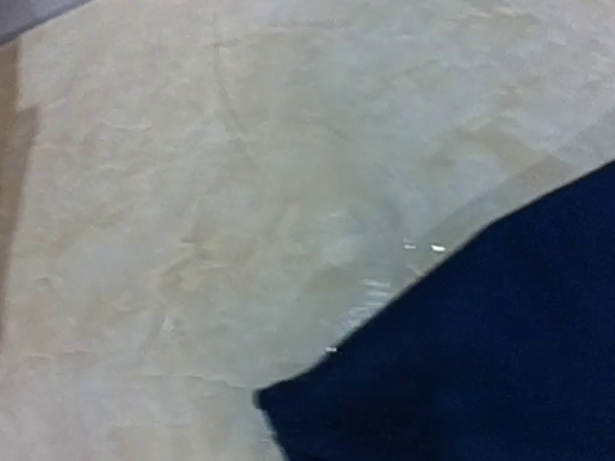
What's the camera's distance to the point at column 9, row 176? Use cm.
29.3 centimeters.
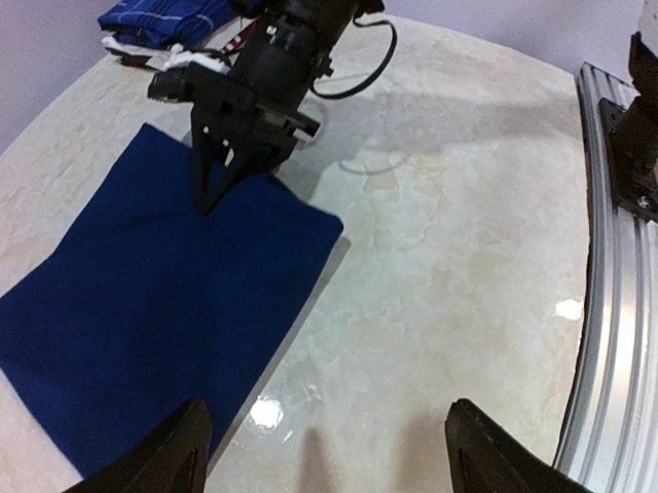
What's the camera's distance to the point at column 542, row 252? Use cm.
24.2 centimeters.
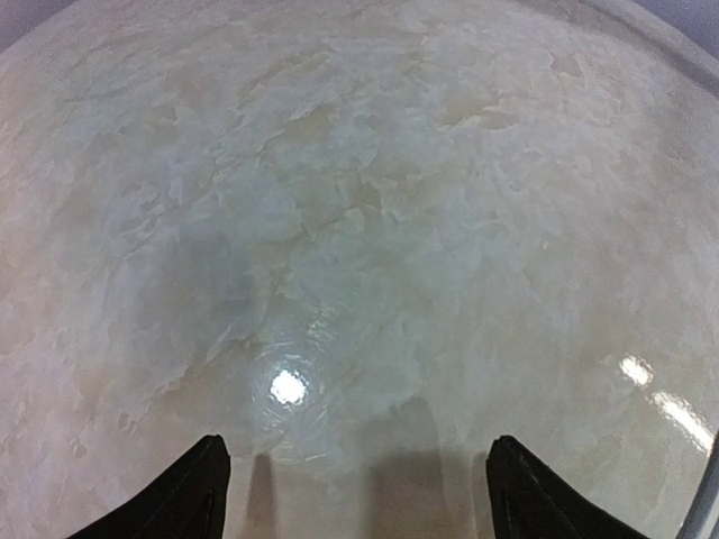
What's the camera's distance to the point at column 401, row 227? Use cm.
16.5 centimeters.
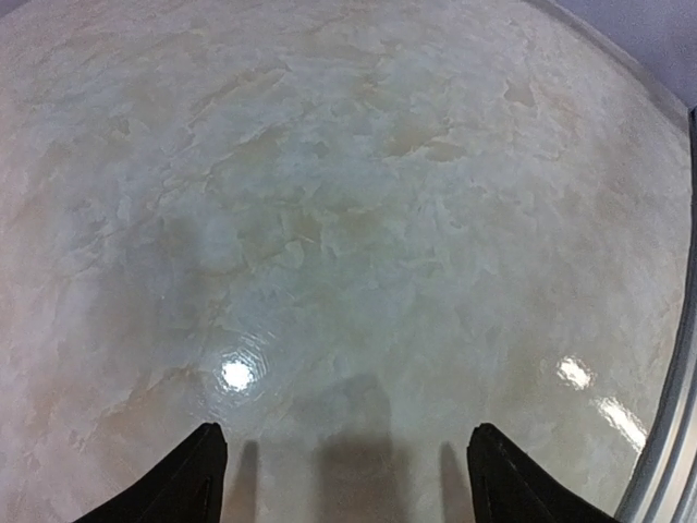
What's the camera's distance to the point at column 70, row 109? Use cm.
18.8 centimeters.
